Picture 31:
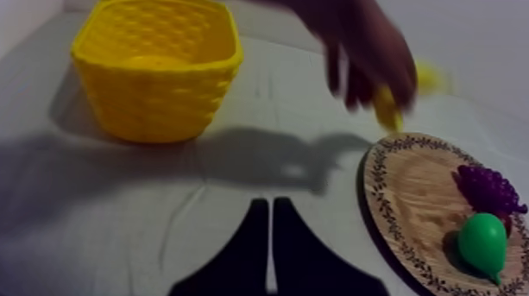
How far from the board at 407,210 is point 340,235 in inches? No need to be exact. 5
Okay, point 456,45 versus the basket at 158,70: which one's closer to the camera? basket at 158,70
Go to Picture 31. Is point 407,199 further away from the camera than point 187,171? yes
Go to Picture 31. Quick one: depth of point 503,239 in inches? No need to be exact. 13
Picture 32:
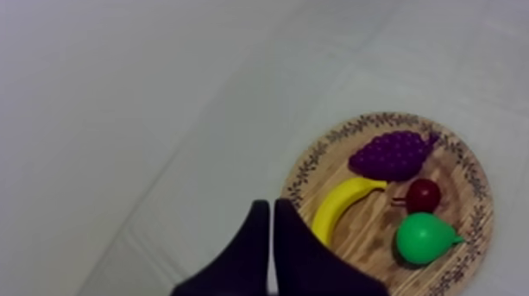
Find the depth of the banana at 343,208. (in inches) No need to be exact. 18
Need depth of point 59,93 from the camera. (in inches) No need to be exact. 17
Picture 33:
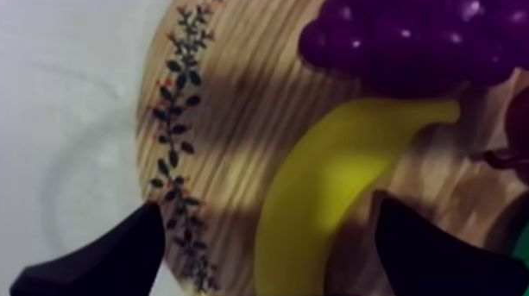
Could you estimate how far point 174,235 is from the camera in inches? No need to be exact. 7
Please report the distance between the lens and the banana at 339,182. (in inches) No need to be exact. 5
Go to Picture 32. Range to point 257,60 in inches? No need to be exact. 27
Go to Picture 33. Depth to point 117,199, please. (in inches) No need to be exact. 7
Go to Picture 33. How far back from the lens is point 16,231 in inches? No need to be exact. 9
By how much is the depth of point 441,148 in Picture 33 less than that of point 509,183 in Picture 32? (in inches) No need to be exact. 10
